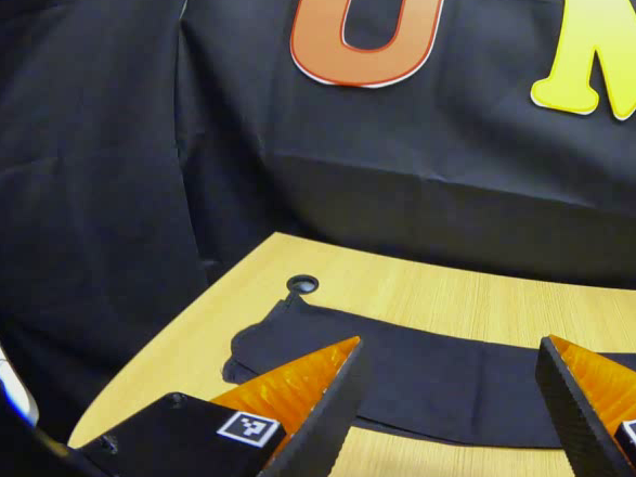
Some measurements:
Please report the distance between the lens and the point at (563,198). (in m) 0.441
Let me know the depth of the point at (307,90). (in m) 0.600
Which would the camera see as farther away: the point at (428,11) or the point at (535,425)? point at (428,11)
